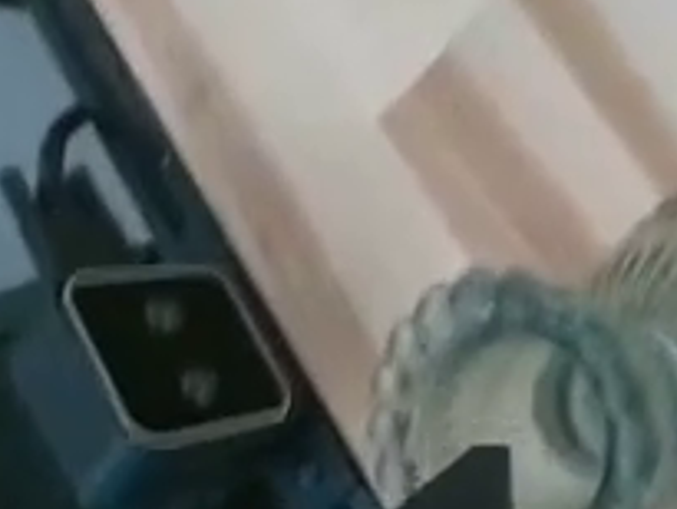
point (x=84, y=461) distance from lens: 22.9 cm
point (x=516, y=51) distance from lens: 22.1 cm
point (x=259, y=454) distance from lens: 24.5 cm
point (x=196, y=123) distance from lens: 28.2 cm
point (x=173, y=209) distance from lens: 28.3 cm
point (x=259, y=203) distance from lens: 26.9 cm
